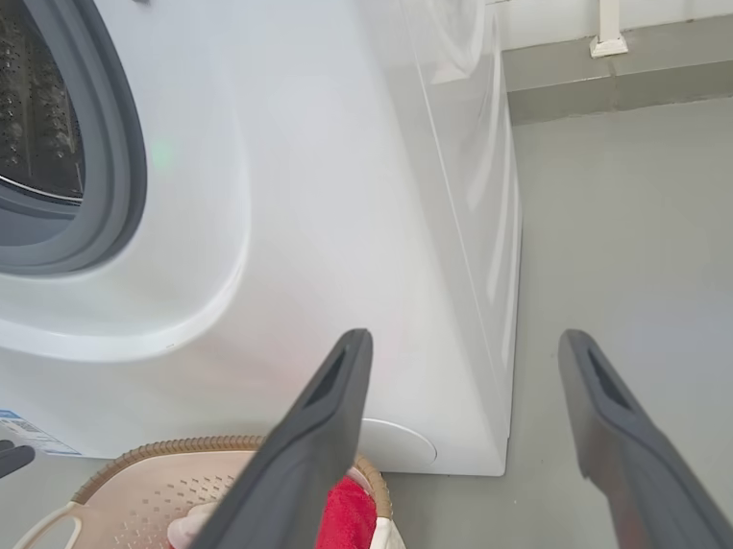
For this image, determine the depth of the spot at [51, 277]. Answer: That's 38.5 centimetres.
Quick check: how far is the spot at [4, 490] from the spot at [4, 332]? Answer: roughly 35.1 centimetres
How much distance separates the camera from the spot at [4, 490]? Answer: Estimated at 65.7 centimetres.
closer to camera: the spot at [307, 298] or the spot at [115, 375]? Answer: That would be the spot at [307, 298].
